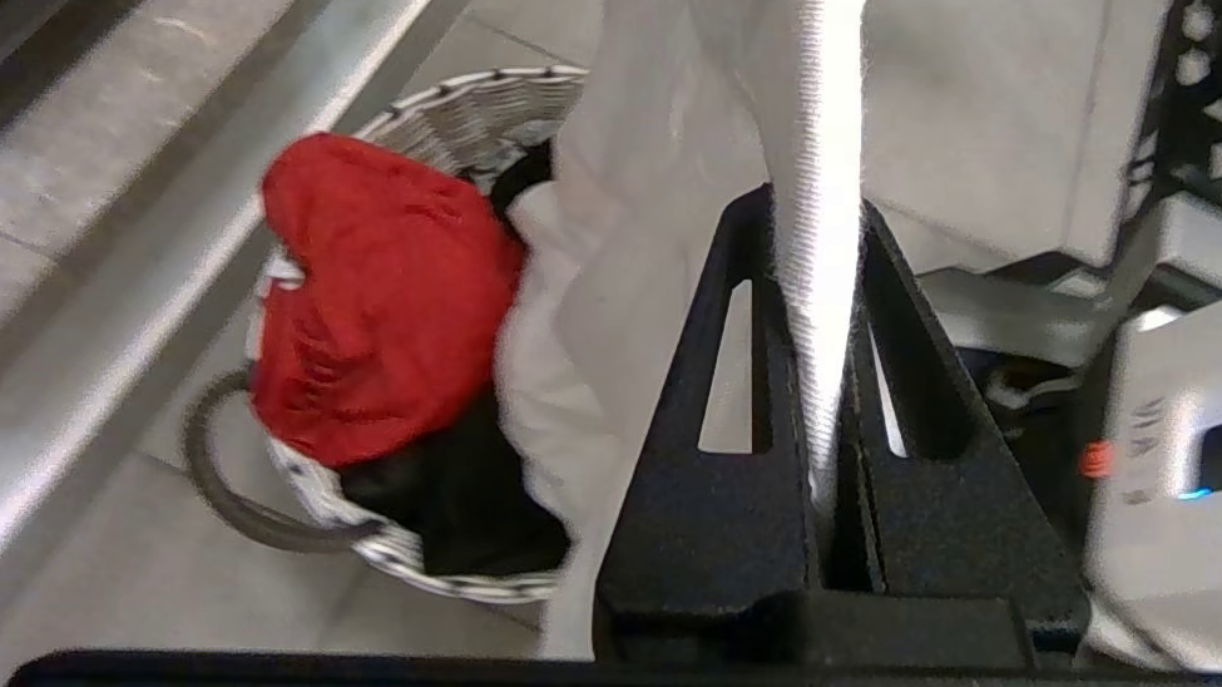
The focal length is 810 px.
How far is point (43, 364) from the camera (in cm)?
61.0
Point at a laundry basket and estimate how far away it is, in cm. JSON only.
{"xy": [465, 127], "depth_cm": 62.9}
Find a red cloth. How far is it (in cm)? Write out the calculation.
Pixel: (404, 250)
Edges: (380, 455), (395, 153)
Span in the image = √((395 - 380)² + (455 - 153)²) = 302 px
True span ≈ 19.1 cm
Depth = focal length · true span / span in the image = 810 · 19.1 / 302 = 51.2 cm
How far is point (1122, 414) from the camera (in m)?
0.466
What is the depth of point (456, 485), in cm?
49.3
